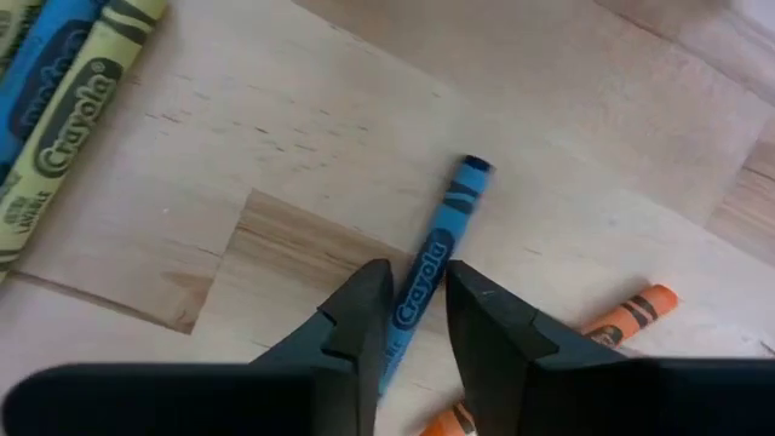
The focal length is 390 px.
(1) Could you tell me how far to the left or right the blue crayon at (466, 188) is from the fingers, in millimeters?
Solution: Seen from the wrist camera, the blue crayon at (466, 188) is offset from the fingertips by 11mm right.
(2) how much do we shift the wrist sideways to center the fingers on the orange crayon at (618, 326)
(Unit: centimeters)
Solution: The lateral offset of the orange crayon at (618, 326) from the gripper fingertips is 5.9cm right.
